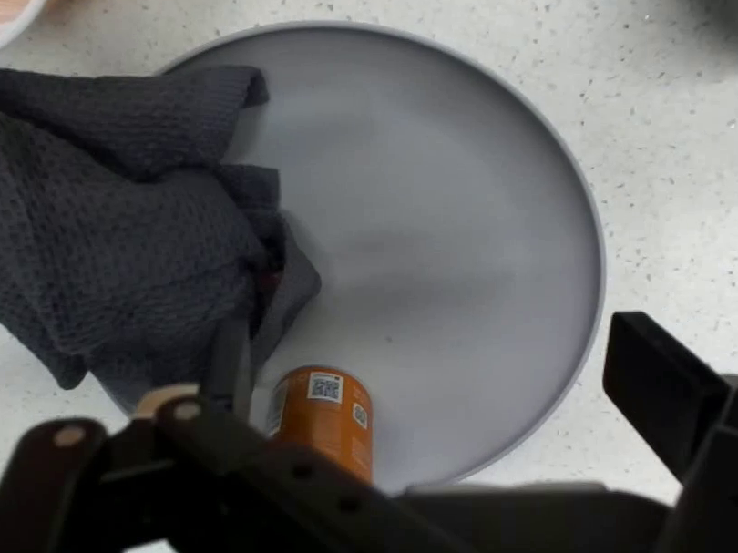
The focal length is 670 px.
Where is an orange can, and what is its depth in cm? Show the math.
Pixel: (319, 404)
Edge pixels: (274, 389), (372, 434)
Span in pixels = sqrt((372 - 274)^2 + (434 - 389)^2) = 108 px
Actual span: about 5.7 cm
Distance = focal length * actual span / span in pixels = 670 * 5.7 / 108 = 35.4 cm
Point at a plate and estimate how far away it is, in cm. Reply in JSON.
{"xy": [436, 199], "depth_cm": 31.4}
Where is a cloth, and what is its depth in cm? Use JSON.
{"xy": [117, 239], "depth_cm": 24.6}
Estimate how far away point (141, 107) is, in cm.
26.8
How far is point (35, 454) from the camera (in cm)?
10.1
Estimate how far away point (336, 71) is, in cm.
29.0
